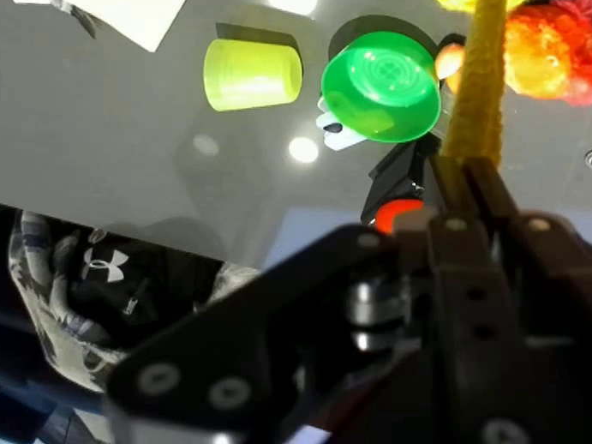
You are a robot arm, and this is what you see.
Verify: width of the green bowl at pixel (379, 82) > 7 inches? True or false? False
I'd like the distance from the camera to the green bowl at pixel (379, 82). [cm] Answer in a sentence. The green bowl at pixel (379, 82) appears at a camera distance of 65.0 centimeters.
